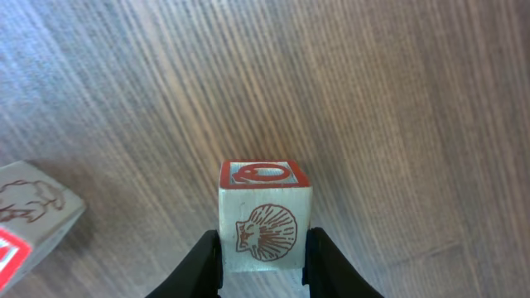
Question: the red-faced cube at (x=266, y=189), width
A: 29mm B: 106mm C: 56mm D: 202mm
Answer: A

